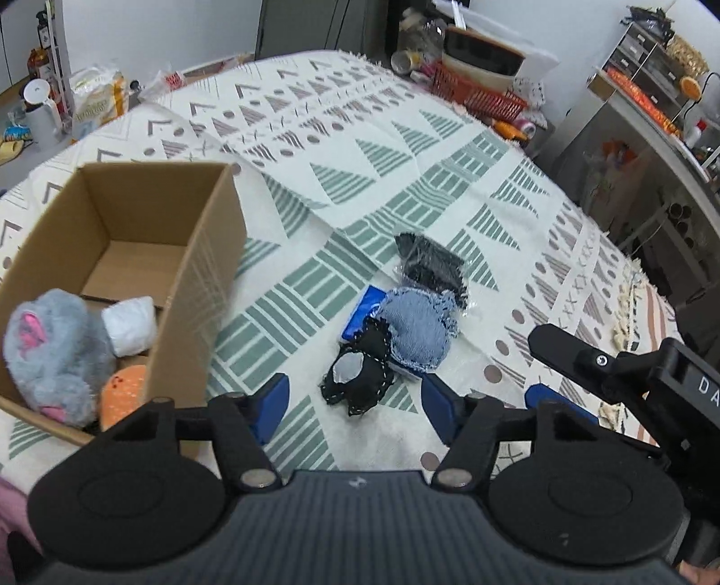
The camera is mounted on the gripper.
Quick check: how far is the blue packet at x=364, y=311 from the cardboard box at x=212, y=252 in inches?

4.6 inches

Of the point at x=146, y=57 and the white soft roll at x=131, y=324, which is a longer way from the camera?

the point at x=146, y=57

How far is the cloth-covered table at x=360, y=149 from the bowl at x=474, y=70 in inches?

11.8 inches

